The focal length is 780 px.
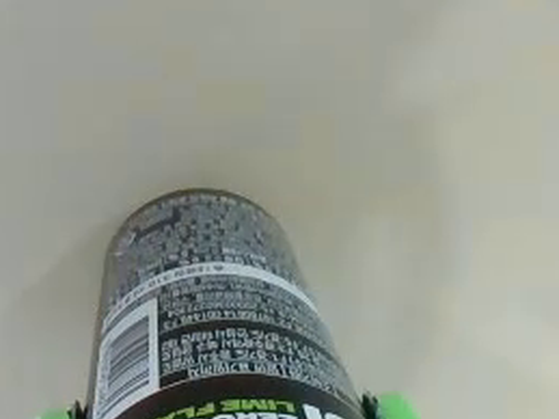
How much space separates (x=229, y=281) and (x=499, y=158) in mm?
117

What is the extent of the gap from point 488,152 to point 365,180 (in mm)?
41

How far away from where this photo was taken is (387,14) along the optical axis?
0.219 m

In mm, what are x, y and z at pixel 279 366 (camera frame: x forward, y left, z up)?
(129, 0, -26)

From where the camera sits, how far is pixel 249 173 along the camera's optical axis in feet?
0.751

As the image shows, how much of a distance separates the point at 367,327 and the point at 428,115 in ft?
0.237

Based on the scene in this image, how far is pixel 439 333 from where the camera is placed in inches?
10.24

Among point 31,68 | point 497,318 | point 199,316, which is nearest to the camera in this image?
point 199,316

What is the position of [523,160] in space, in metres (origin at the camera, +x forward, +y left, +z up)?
(0.242, -0.078, 0.016)

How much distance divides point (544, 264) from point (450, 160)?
0.055m

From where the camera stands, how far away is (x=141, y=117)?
218 millimetres

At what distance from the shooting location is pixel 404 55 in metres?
0.224

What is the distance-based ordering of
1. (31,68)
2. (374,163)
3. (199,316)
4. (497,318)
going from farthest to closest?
(497,318) > (374,163) > (31,68) > (199,316)

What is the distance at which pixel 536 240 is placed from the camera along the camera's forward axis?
25.4cm

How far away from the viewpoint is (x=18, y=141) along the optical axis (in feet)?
0.703

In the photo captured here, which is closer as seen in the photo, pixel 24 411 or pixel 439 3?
pixel 439 3

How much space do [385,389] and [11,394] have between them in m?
0.127

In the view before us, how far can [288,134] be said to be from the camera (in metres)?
0.227

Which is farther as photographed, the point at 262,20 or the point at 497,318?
the point at 497,318

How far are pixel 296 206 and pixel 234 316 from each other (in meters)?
0.095

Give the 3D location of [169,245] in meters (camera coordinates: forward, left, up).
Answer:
(0.186, 0.026, -0.009)

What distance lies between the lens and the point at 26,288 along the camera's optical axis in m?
0.230

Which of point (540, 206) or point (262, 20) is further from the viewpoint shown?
point (540, 206)
